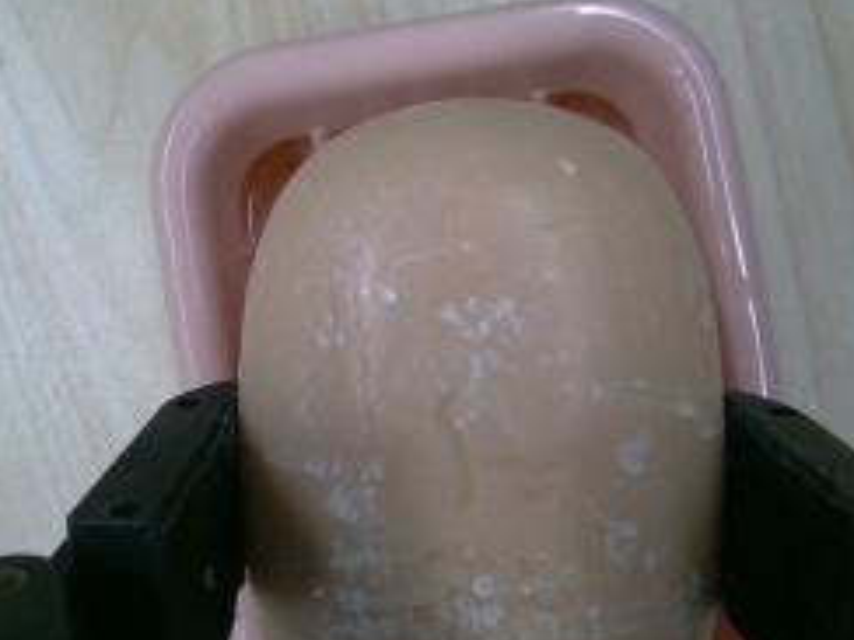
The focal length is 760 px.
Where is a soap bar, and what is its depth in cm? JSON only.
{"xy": [484, 375], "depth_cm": 7.1}
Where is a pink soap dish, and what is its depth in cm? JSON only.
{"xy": [586, 54], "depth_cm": 11.1}
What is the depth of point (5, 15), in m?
0.14
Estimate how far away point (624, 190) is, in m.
0.08
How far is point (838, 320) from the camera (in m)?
0.14
